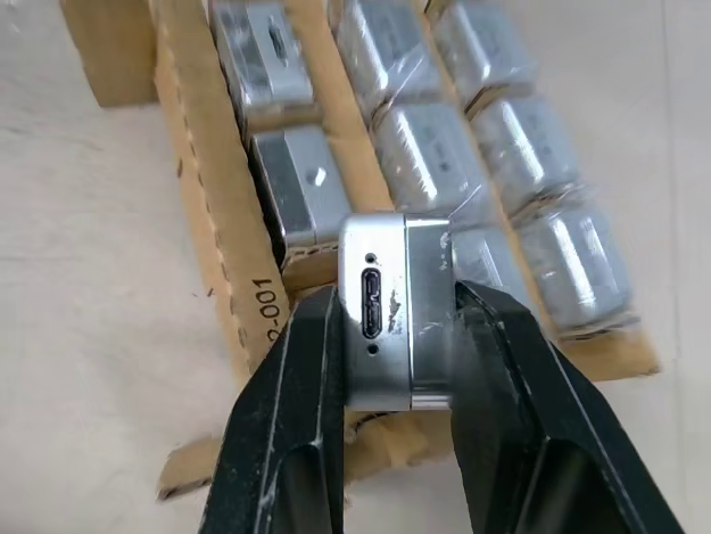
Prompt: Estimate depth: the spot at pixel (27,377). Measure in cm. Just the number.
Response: 13.4

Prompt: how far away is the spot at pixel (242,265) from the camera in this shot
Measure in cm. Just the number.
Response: 12.4

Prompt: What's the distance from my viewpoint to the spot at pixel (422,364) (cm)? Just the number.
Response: 8.4

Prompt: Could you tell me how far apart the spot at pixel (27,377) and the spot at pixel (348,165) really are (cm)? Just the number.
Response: 11.9

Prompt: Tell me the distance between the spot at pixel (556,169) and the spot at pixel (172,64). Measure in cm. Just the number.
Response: 13.2

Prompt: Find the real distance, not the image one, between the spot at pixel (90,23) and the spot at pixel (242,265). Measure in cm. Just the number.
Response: 9.0

